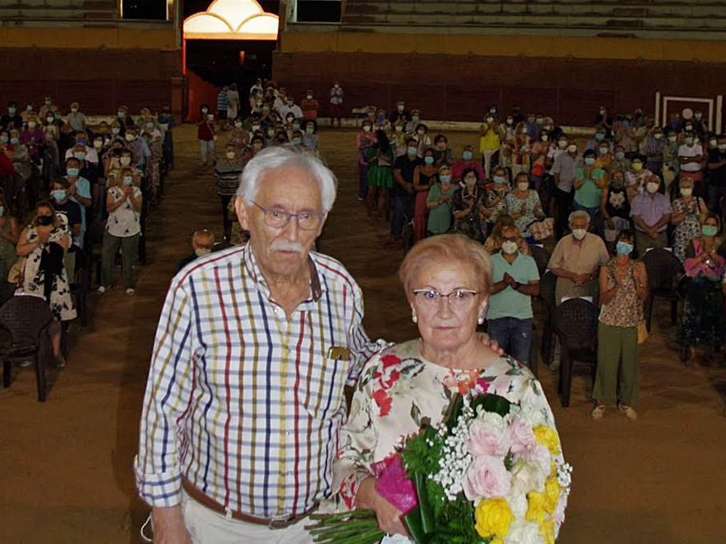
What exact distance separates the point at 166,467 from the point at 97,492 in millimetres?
6203

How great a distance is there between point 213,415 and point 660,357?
11.3 metres

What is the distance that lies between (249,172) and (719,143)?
68.4ft

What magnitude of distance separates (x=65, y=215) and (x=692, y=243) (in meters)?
7.51

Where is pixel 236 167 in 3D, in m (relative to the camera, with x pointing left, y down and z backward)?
(2.09, -1.74, -20.98)

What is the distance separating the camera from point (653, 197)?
57.9ft

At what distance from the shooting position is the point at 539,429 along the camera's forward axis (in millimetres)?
4164

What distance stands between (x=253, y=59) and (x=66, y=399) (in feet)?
123

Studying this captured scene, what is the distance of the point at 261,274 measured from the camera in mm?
4533

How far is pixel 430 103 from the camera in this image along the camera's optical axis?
45.6 meters

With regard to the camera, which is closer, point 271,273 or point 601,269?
point 271,273

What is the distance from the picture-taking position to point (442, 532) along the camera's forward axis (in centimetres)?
408

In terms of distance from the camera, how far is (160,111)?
34779 mm

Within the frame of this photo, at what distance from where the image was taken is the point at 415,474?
4.07 m

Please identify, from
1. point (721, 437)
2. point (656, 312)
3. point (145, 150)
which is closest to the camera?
point (721, 437)

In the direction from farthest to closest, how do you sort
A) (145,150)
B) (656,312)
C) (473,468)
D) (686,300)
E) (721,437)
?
1. (145,150)
2. (656,312)
3. (686,300)
4. (721,437)
5. (473,468)

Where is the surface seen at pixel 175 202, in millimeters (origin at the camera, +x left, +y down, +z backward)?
(3931, -1454, -26541)

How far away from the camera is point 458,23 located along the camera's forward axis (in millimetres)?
46040

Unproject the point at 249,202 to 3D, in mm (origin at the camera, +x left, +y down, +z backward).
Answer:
(404, -247, -4521)

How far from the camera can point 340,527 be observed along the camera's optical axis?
435 cm

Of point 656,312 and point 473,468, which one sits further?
point 656,312

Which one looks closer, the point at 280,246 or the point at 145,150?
the point at 280,246

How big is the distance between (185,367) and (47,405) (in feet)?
28.7
